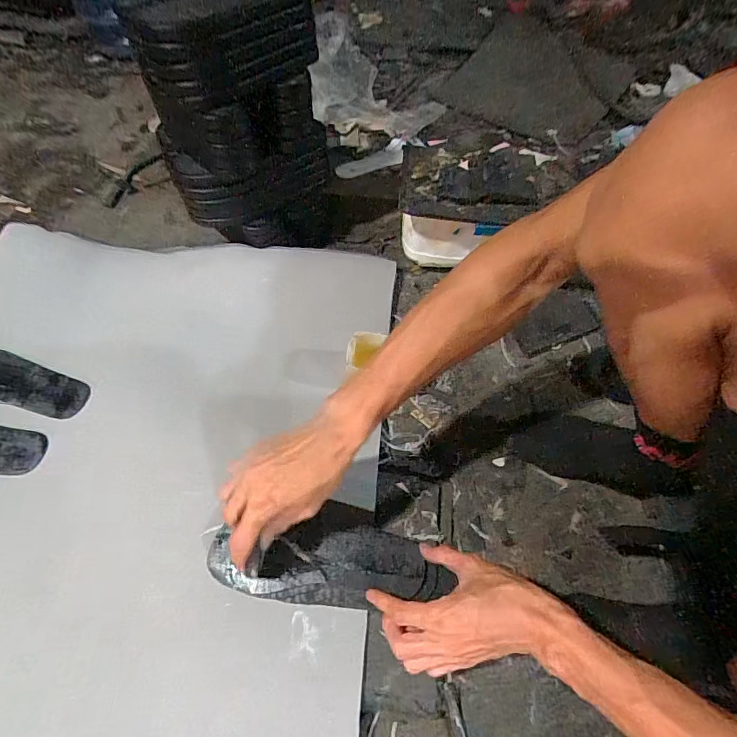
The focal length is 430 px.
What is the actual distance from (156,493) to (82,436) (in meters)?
0.162

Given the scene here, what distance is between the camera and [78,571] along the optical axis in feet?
1.711

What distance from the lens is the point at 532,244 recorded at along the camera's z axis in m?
0.370

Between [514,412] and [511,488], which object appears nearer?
[511,488]

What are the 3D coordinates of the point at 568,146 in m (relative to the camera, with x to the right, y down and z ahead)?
(0.488, -0.542, 1.033)

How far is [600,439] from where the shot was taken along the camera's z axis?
2.001 ft

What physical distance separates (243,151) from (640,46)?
90.9cm

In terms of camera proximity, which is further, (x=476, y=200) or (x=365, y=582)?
(x=476, y=200)

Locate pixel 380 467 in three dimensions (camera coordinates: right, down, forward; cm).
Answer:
(1.8, 13.3, 58.8)

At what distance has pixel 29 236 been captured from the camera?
2.436 feet

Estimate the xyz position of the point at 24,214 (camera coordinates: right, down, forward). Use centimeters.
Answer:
(-68.4, -30.8, 86.0)

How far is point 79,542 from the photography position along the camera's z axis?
0.539m

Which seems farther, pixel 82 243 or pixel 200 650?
pixel 82 243

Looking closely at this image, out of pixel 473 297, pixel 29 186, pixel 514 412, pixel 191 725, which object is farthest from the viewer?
pixel 29 186

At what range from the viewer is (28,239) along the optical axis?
74.2cm

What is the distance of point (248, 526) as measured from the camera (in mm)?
405

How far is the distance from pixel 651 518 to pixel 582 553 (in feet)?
0.346

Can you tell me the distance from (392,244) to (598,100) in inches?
26.63

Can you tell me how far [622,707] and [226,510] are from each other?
0.369 m

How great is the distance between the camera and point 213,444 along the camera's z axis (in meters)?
0.598

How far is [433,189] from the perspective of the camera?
0.696 meters

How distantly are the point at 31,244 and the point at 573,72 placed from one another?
1158 mm

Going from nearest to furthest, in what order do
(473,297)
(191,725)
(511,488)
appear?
(473,297) → (191,725) → (511,488)
